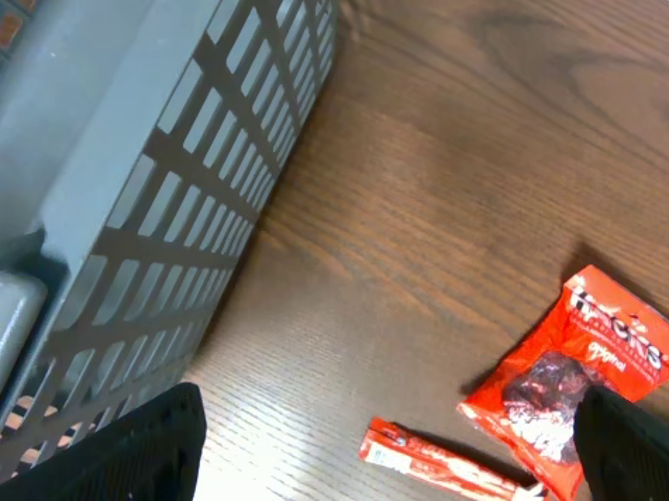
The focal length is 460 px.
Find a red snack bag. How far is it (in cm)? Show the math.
Location: (603, 341)
Endpoints: (514, 453), (644, 304)
Apparent size = √((644 − 514)² + (453 − 304)²) = 198 px
Actual size ≈ 15.4 cm
Distance from the camera = focal length × actual size / apparent size = 460 × 15.4 / 198 = 35.8 cm
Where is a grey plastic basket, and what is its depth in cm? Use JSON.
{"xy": [106, 178], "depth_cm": 11.9}
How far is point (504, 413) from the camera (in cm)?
34.5
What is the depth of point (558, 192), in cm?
39.3
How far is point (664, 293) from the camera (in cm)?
38.5
